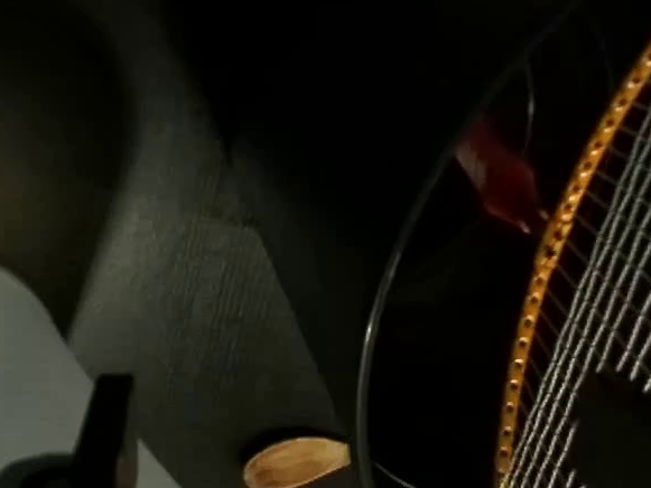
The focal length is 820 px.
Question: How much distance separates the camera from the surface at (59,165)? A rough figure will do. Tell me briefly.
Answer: Approximately 46 cm.

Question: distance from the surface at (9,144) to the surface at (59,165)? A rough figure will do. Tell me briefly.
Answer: Straight line: 3 cm.

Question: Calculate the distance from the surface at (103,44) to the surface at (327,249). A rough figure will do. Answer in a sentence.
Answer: The distance is about 23 cm.

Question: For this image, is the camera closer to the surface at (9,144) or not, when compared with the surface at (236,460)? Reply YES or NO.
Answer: YES

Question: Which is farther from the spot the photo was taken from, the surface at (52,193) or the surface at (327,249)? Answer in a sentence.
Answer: The more distant is the surface at (52,193).

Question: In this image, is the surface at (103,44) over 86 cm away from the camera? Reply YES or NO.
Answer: NO

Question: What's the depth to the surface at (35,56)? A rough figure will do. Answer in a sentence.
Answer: It's 43 cm away.

